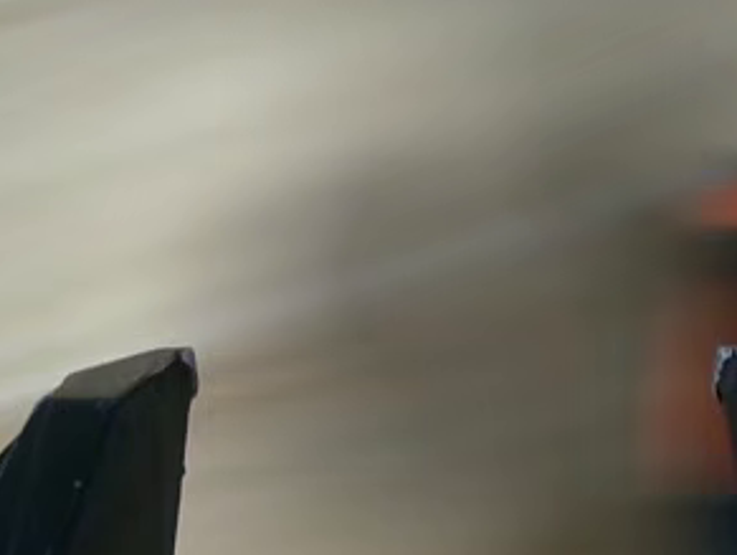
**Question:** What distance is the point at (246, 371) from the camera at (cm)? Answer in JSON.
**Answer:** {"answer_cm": 15.3}

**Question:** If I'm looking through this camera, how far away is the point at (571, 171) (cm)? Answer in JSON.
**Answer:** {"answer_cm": 15.7}

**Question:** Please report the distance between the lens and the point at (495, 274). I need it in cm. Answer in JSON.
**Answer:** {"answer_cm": 15.4}

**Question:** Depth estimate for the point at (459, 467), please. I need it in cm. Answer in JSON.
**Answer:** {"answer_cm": 14.3}

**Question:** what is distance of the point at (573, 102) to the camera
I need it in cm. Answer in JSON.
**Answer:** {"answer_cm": 16.1}

